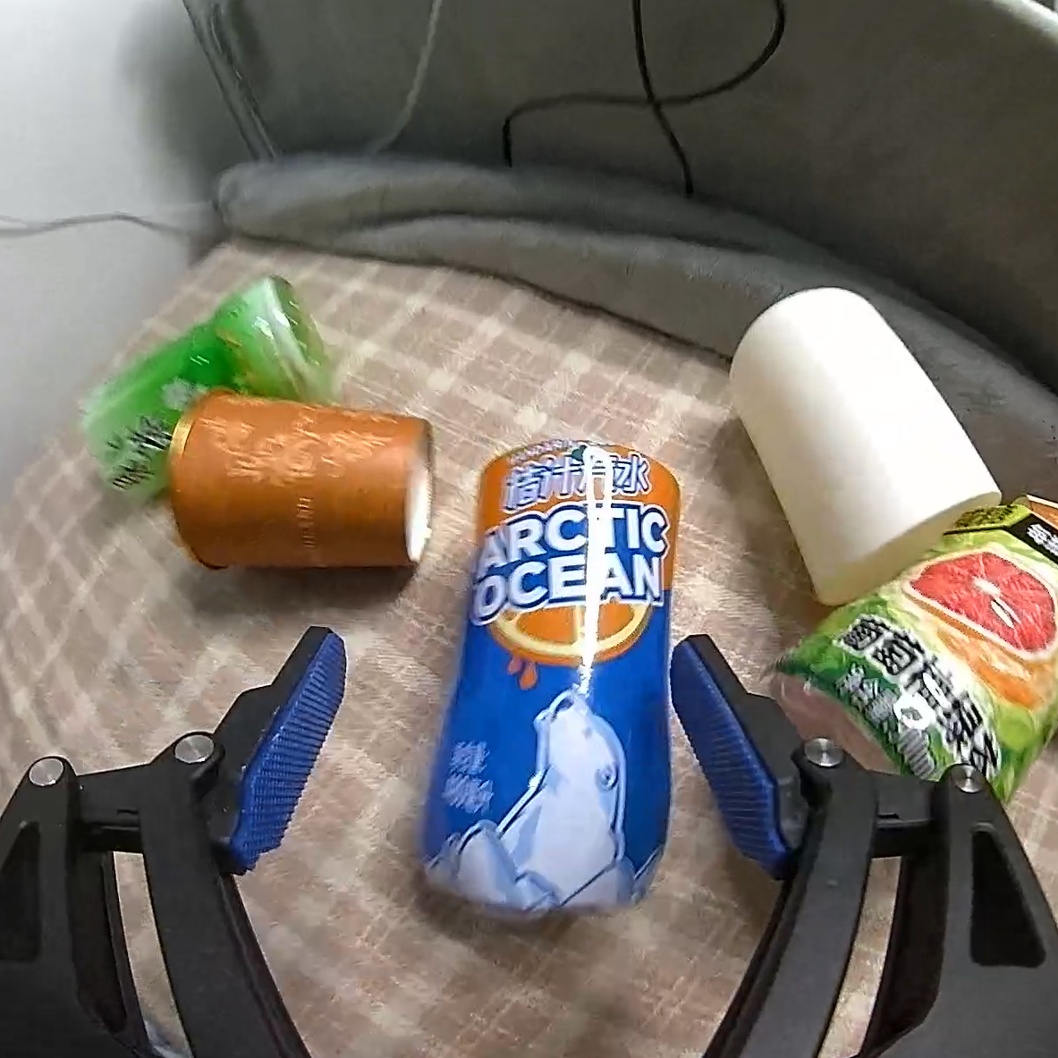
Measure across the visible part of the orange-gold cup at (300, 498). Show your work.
Actual size ≈ 5.5 cm
Edges: (300, 403), (300, 567)
Apparent size = 567 - 403 = 164 px
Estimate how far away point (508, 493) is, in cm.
14.8
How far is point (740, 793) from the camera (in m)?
0.073
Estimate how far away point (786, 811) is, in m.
0.061
